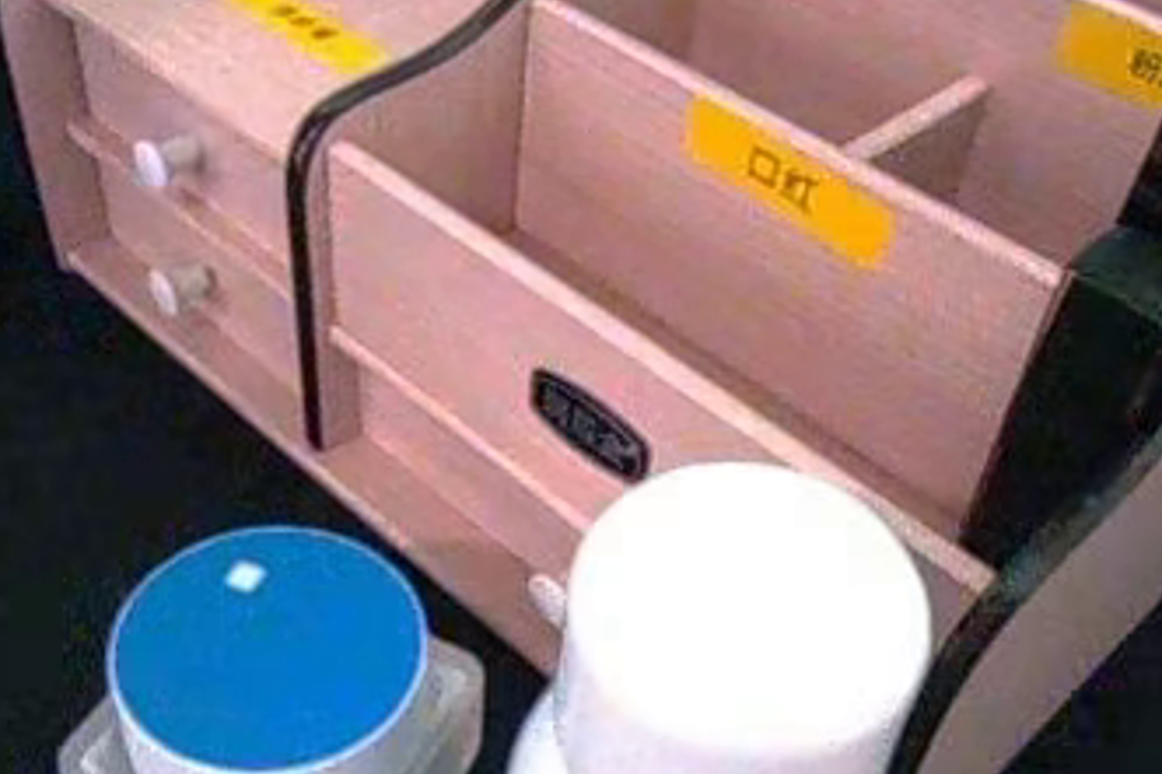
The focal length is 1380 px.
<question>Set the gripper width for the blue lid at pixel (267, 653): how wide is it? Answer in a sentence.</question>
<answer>For the blue lid at pixel (267, 653), the width is 53 mm.</answer>
